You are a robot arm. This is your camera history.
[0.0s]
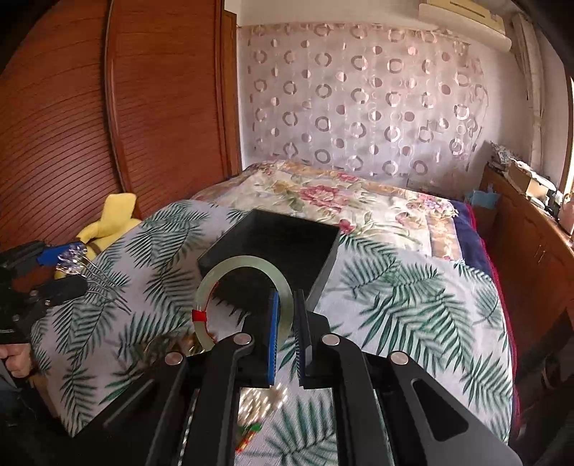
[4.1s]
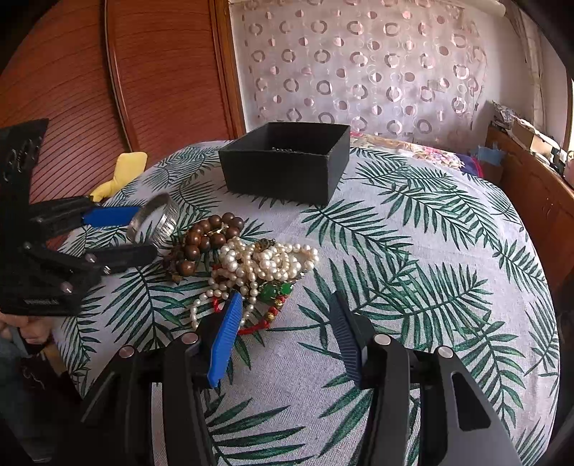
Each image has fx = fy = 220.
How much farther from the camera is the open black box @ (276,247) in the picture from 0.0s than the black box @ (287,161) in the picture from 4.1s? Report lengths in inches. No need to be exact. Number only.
4
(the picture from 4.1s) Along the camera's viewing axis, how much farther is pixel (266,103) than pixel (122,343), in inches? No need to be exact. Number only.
72
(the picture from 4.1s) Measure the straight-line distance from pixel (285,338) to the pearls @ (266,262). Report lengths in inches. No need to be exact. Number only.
2
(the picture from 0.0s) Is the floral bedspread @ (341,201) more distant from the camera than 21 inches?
yes
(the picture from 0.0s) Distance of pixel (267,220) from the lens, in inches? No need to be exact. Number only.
12
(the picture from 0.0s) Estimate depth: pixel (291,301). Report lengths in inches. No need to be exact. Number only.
5
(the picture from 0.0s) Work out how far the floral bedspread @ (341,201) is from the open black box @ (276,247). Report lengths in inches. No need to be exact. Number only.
33
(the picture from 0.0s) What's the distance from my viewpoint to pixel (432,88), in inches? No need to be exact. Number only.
47
